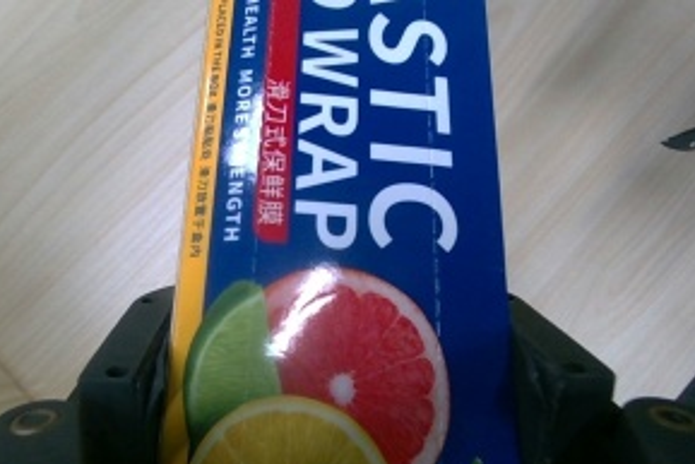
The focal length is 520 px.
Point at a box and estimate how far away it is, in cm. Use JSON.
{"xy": [340, 460], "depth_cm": 7.6}
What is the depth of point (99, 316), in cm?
29.9
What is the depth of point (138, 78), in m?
0.307
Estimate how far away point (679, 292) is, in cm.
32.2
